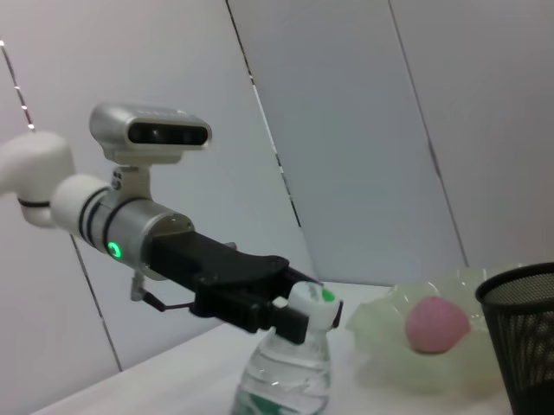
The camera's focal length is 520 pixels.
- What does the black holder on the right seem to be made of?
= It seems to be made of metal mesh.
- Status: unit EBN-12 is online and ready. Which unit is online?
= Unit EBN-12
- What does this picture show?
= A robot arm's black gripper is holding a clear bottle near a pale green dish with a pink object and a black mesh container.
- Pick the nearer of the green-labelled bottle seen at 286,376 and the surface at 383,398.
= green-labelled bottle seen at 286,376
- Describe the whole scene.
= A white and silver robot arm with a camera mounted on it holds a clear bottle by its white cap in a black gripper. Behind it on a white surface is a pale green, wavy-edged dish with a pink rounded object in it, and a black mesh container stands at the right. Plain light grey panels form the background.
- Distance between the surface at 473,335 and the green-labelled bottle seen at 286,376 please
In centimeters, please. Leave out the unit.
= 17.8
